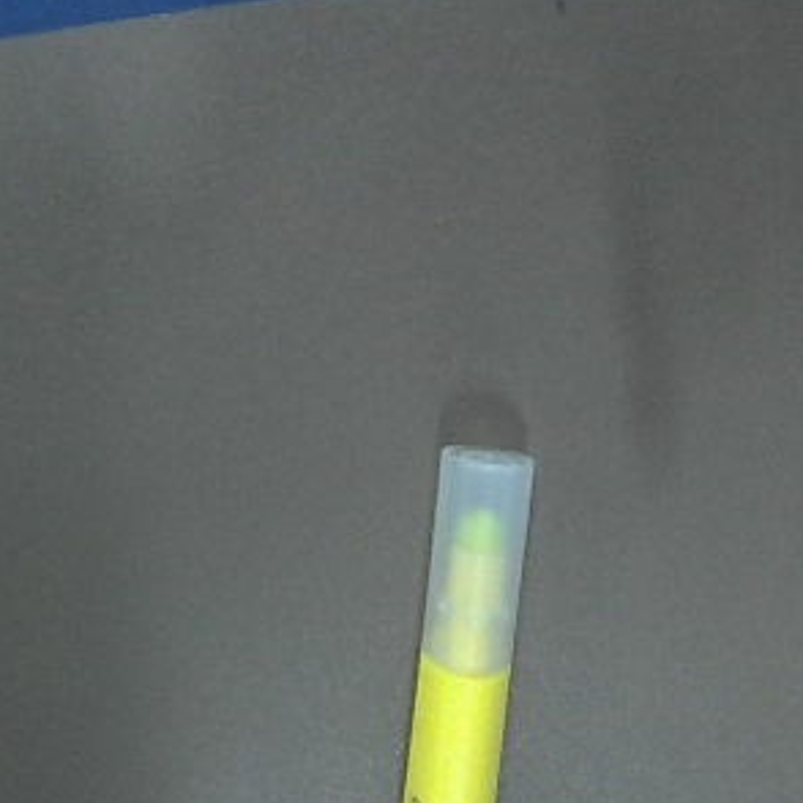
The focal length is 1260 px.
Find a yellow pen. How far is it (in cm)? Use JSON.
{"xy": [484, 482], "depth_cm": 21.3}
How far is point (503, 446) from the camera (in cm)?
22.1
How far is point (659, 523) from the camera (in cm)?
22.0
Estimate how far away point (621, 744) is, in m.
0.22
